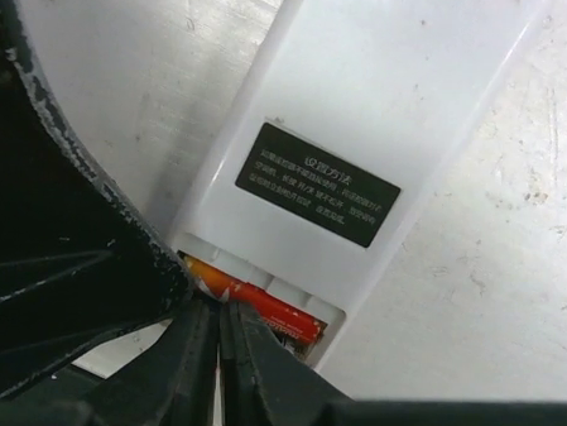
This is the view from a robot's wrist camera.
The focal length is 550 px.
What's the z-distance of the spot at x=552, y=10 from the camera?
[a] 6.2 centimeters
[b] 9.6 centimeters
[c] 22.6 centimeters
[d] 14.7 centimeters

[d]

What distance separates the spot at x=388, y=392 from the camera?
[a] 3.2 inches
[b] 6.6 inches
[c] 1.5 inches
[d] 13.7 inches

[b]

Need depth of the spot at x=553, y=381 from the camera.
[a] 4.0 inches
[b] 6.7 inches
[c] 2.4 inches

[b]

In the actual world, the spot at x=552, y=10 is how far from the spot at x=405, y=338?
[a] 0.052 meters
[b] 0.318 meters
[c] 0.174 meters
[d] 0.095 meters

[d]

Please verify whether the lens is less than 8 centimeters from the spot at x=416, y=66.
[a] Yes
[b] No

[b]

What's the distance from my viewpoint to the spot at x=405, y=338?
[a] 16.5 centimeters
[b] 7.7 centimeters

[a]

